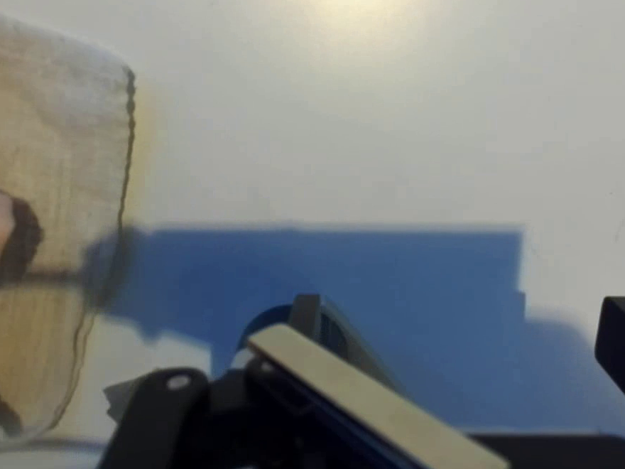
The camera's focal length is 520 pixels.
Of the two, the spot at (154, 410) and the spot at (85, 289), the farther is the spot at (85, 289).
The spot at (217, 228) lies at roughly 221 millimeters from the camera.
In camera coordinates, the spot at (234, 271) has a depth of 225 millimeters.
